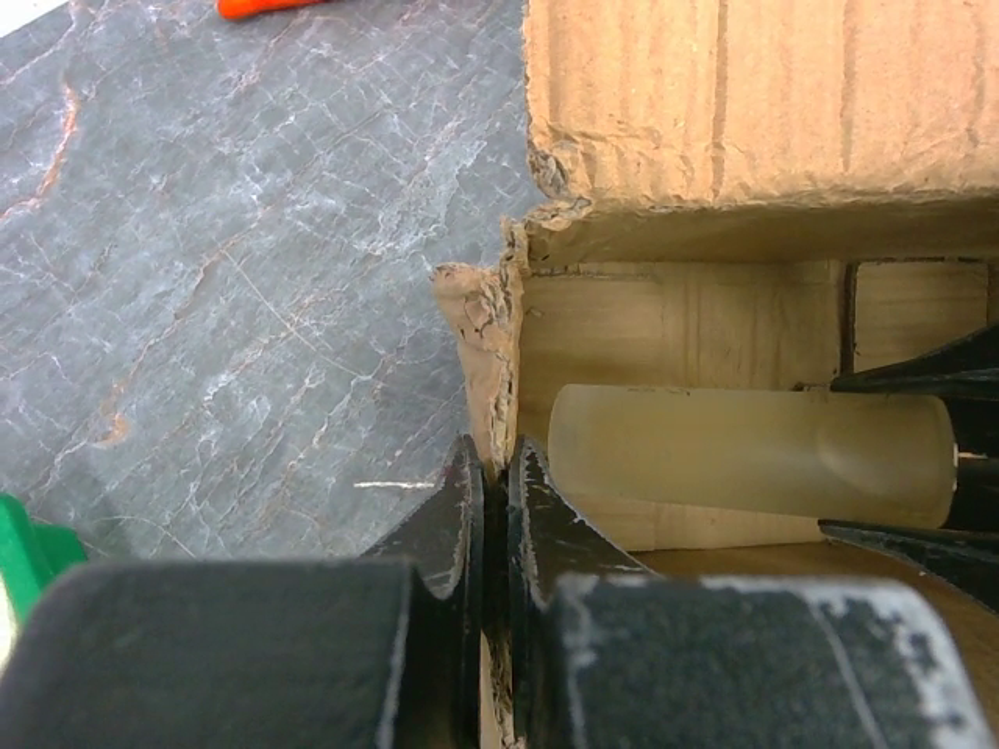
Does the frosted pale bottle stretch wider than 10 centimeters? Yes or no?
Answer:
No
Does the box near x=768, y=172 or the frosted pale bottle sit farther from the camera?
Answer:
frosted pale bottle
